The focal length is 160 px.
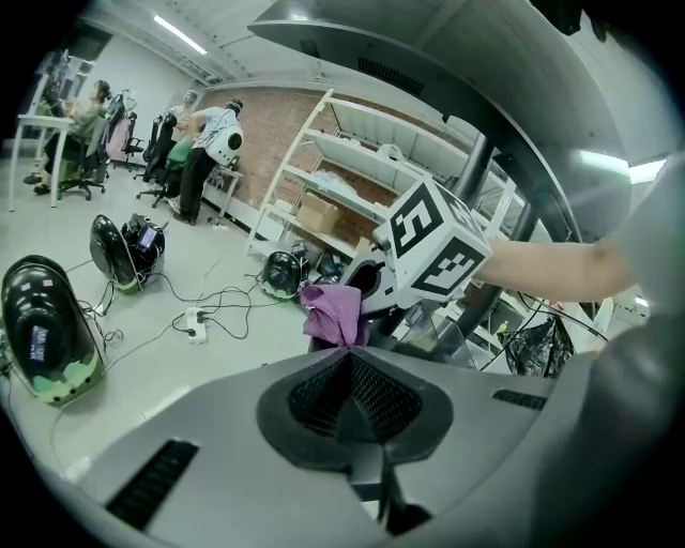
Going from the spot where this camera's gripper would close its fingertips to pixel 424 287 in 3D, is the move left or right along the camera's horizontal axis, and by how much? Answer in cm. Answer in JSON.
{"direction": "right", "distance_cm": 5.6}

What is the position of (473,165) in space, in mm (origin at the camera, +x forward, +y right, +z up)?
(224, 240, 197)

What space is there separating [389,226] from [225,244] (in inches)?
78.05

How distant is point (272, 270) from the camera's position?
43.46 inches

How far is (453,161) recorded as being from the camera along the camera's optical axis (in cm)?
120.7

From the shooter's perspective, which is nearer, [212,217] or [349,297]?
[349,297]

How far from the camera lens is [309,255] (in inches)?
55.77

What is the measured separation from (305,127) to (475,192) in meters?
1.75

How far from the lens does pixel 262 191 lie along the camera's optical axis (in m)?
2.17

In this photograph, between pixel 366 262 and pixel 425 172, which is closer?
pixel 366 262

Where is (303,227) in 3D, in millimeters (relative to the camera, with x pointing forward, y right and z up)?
(1395, -375, 381)

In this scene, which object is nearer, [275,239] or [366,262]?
[366,262]

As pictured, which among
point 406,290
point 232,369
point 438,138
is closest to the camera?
point 406,290

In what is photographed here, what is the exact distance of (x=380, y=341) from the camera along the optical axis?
0.27 metres

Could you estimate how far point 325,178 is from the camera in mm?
1354

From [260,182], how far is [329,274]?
201.7 cm

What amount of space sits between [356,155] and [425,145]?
68.1cm

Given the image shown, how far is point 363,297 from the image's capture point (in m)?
0.20

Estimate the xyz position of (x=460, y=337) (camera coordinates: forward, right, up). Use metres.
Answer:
(0.191, 0.163, -0.096)

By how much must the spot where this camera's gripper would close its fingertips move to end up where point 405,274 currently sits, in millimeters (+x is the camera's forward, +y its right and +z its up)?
(12, 39, 50)

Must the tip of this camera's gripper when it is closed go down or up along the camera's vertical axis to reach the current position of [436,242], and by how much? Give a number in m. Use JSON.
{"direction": "up", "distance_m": 0.071}

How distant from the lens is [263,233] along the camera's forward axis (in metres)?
2.23

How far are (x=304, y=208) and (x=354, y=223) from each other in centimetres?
85.2

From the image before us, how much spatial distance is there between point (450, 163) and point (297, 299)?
6.515ft

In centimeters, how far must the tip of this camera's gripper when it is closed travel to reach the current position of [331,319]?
6.9

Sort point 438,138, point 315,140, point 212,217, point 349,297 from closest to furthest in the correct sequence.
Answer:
point 349,297 → point 438,138 → point 315,140 → point 212,217

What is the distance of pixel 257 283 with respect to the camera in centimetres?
130.4
